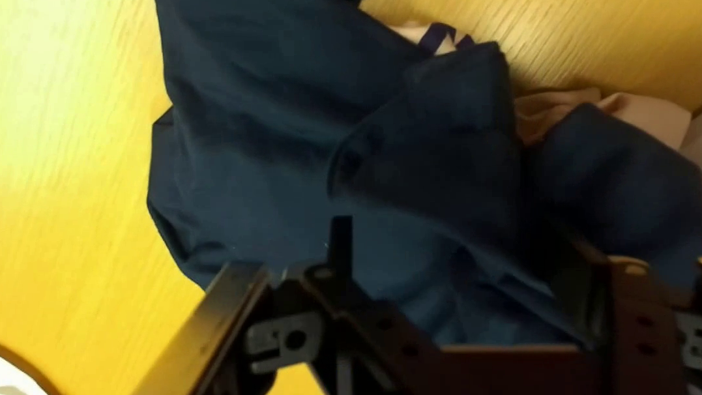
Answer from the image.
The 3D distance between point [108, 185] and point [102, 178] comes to 7mm.
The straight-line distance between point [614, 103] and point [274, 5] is 200mm.
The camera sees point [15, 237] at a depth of 377mm.
